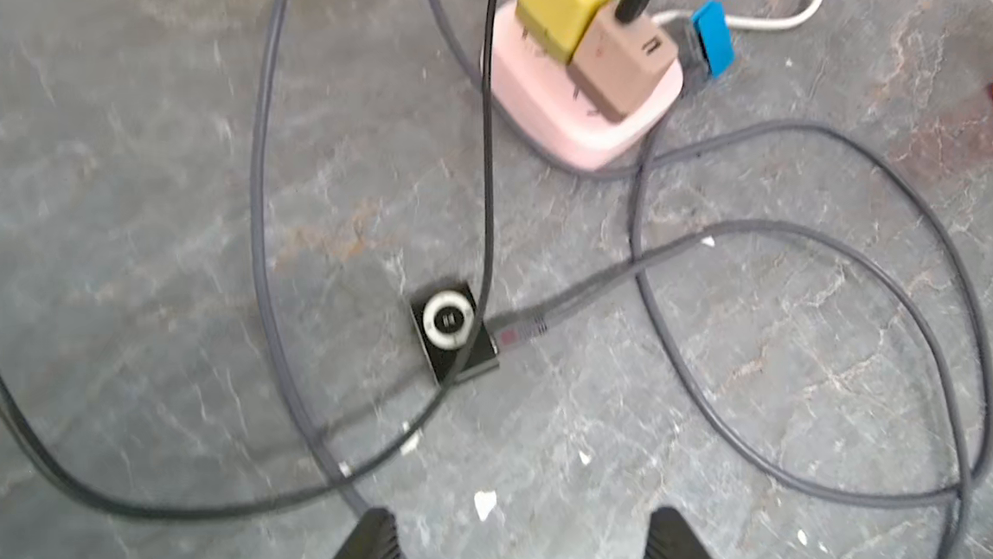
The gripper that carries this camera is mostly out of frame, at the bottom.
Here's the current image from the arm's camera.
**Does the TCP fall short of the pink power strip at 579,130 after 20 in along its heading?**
no

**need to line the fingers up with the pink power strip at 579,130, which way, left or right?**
Right.

